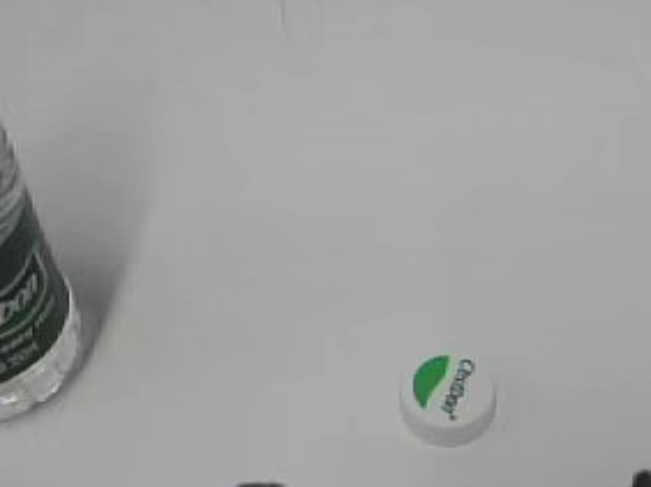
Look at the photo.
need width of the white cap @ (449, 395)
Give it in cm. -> The span of the white cap @ (449, 395) from edge to edge is 3.1 cm.
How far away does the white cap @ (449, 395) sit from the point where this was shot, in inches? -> The distance from the camera to the white cap @ (449, 395) is 14.2 in.
